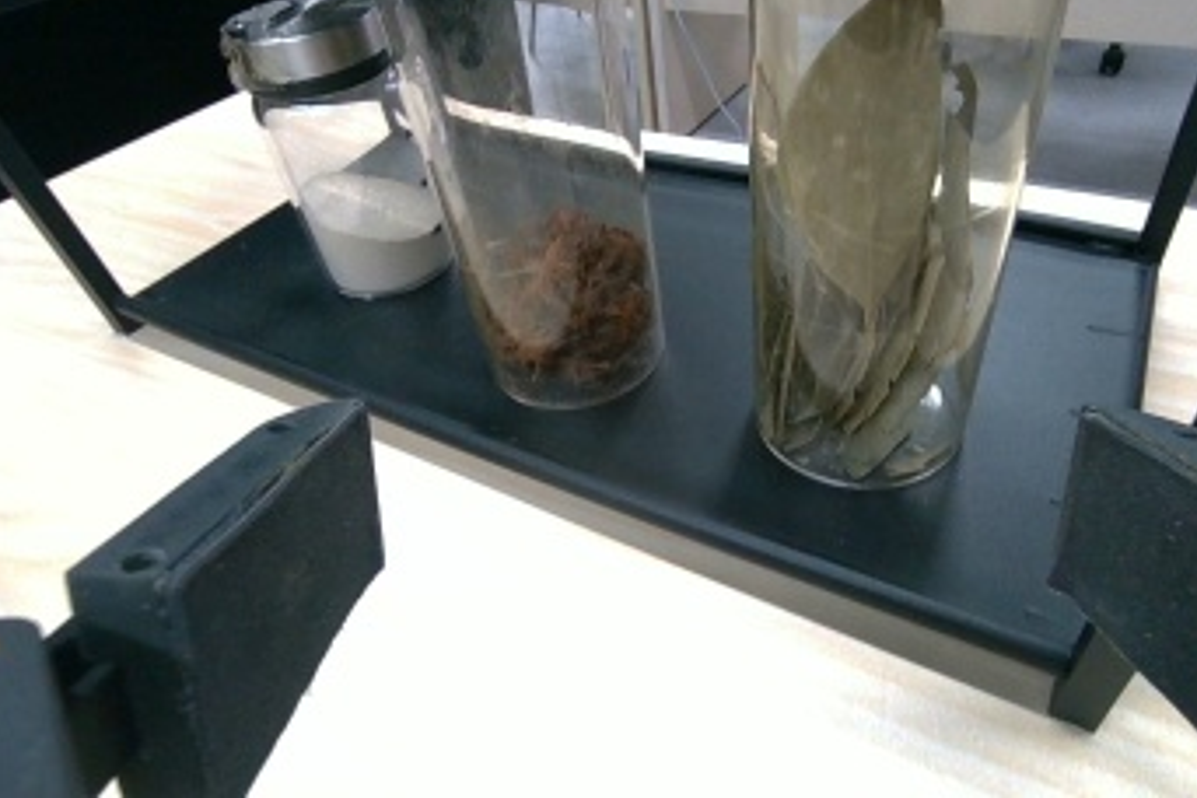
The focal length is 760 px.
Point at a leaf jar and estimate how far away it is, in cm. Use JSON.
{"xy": [904, 43], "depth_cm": 14.2}
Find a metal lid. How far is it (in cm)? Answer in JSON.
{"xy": [302, 40], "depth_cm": 25.4}
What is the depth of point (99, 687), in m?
0.057
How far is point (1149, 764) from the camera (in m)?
0.169
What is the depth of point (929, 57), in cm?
14.3
